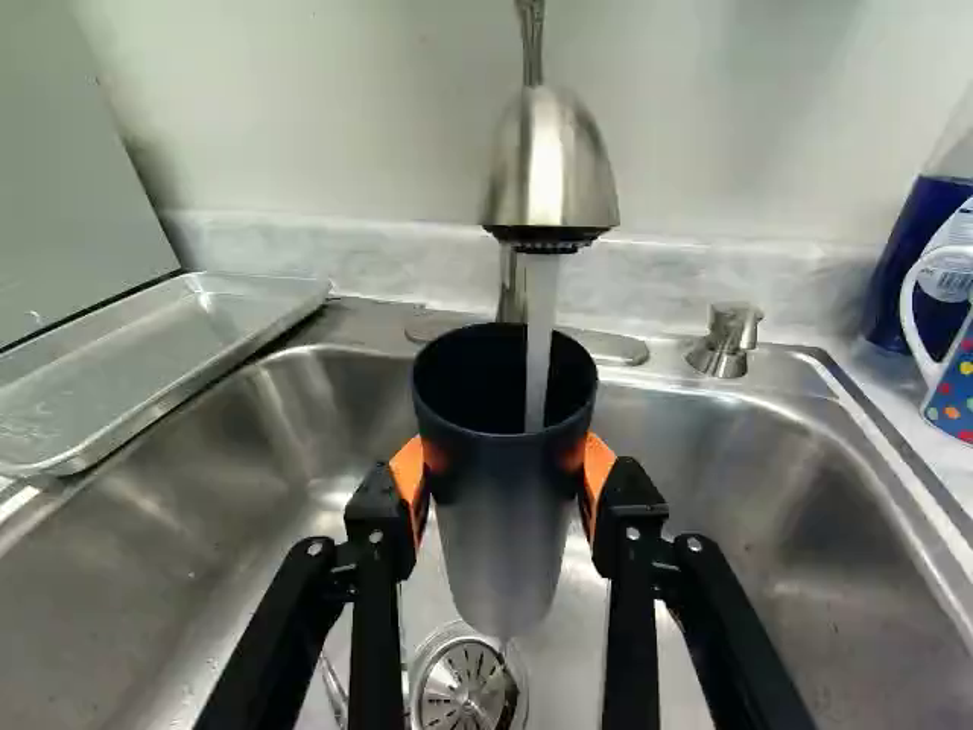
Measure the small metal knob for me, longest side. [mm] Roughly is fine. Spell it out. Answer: Sixty-eight millimetres
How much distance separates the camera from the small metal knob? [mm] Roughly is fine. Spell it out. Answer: Three hundred twenty-five millimetres
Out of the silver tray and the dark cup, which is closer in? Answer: The dark cup
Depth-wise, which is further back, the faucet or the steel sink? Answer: The steel sink
